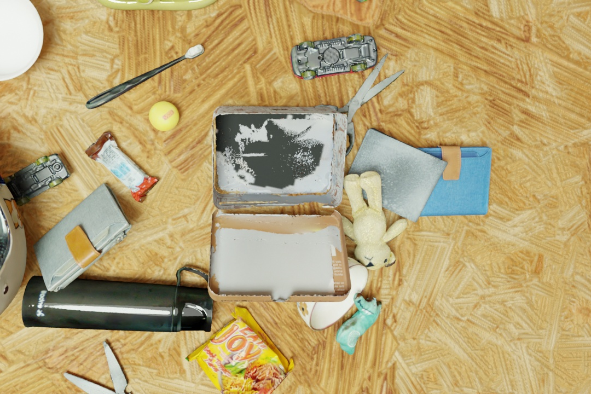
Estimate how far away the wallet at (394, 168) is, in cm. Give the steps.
Edges: (355, 157), (432, 192)
Real size across the line of sight ≈ 12.1 cm
Size in pixels = √((432 − 355)² + (192 − 157)²) = 85 px
Focal length ≈ 500 px
Depth = focal length × real size ÷ size in pixels = 500 × 12.1 ÷ 85 = 71.2 cm
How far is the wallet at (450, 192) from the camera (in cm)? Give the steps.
Edges: (418, 148), (491, 148)
Real size across the line of sight ≈ 10.8 cm
Size in pixels = 491 − 418 = 73 px
Depth = focal length × real size ÷ size in pixels = 500 × 10.8 ÷ 73 = 74.0 cm
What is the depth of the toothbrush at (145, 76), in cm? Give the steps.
Edges: (86, 107), (203, 47)
Real size across the line of sight ≈ 18.2 cm
Size in pixels = √((203 − 86)² + (107 − 47)²) = 131 px
Depth = focal length × real size ÷ size in pixels = 500 × 18.2 ÷ 131 = 69.5 cm
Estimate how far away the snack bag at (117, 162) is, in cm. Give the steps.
Edges: (95, 141), (147, 192)
Real size across the line of sight ≈ 10.0 cm
Size in pixels = √((147 − 95)² + (192 − 141)²) = 73 px
Depth = focal length × real size ÷ size in pixels = 500 × 10.0 ÷ 73 = 68.5 cm
